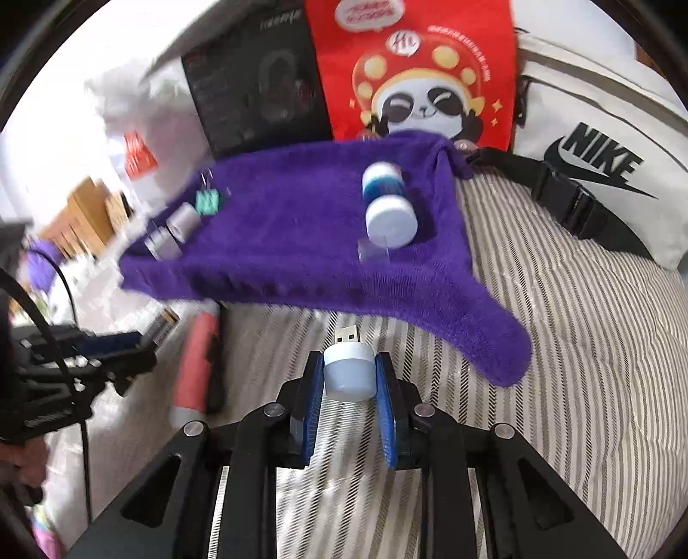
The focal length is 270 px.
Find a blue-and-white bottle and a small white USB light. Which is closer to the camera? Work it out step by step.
Blue-and-white bottle: at (387, 207), depth ~ 16.7 cm
Small white USB light: at (348, 370), depth ~ 10.4 cm
Depths: 10.4 < 16.7
Closer: small white USB light
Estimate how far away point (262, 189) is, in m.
0.296
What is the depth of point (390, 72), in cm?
21.5
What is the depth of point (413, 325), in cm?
15.1
